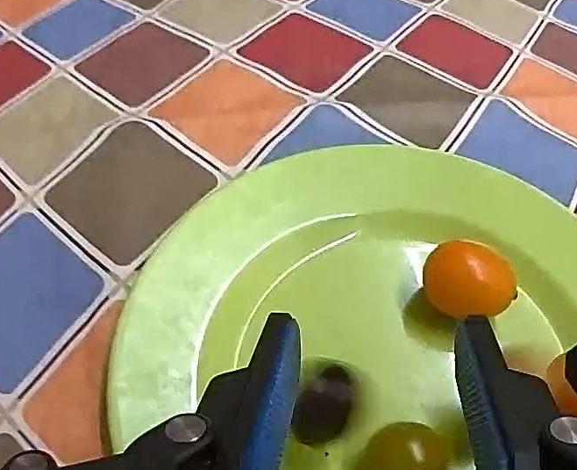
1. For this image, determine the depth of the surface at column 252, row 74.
Estimated at 31.3 centimetres.
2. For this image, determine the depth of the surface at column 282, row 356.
Estimated at 11.2 centimetres.
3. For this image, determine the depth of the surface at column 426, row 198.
Estimated at 23.8 centimetres.
